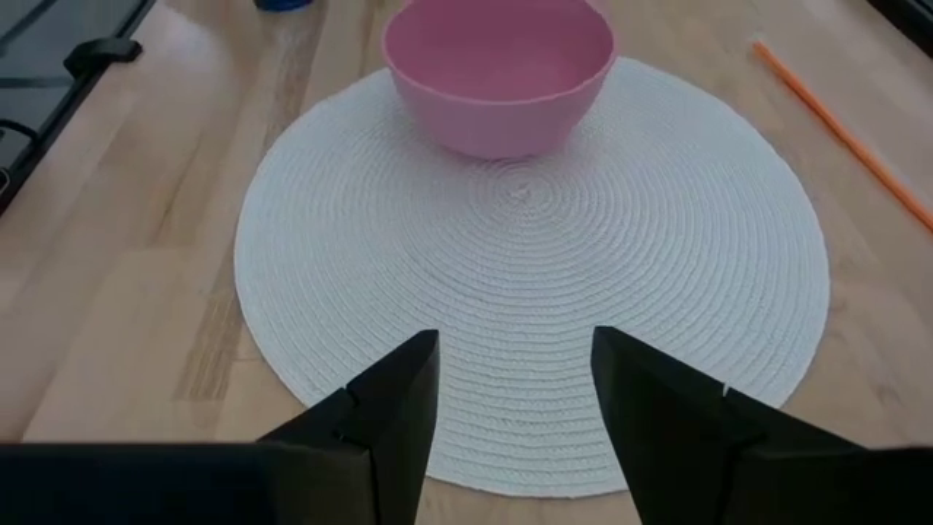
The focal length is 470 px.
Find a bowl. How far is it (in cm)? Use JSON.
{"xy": [500, 63], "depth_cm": 36.5}
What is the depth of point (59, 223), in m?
0.309
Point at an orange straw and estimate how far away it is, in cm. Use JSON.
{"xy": [908, 199], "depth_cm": 30.6}
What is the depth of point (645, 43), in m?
0.424
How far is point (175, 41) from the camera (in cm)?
44.0
